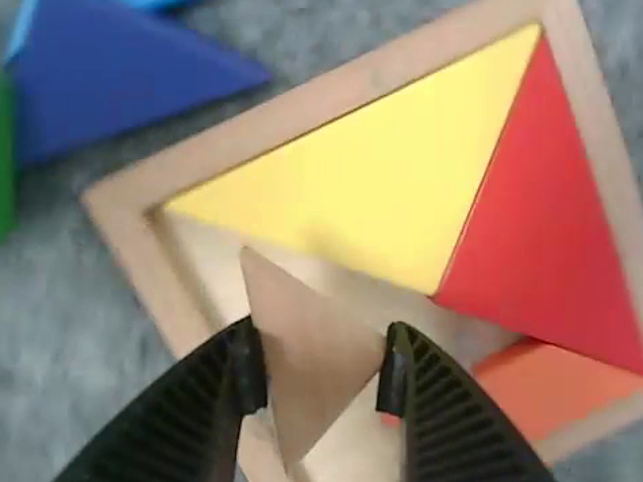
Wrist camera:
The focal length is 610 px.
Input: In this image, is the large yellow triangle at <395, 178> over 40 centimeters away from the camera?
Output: no
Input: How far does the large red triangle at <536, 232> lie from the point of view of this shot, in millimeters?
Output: roughly 155 millimeters
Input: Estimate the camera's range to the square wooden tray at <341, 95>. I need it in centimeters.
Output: roughly 14.3 centimeters
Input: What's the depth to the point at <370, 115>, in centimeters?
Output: roughly 14.4 centimeters
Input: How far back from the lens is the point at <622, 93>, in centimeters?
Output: roughly 15.9 centimeters
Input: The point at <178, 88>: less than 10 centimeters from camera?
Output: no
